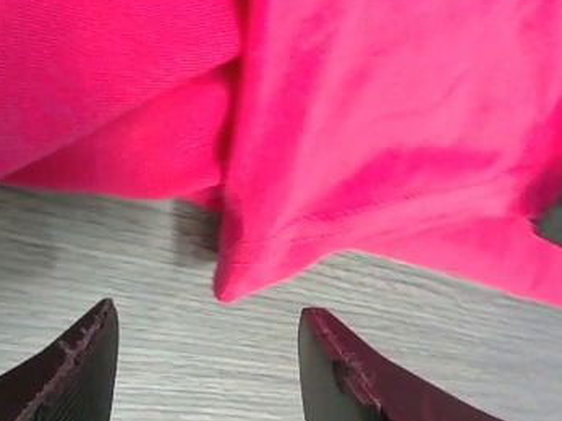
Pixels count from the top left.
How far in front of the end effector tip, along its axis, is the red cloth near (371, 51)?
6.1 cm more.
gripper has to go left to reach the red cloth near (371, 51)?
nope
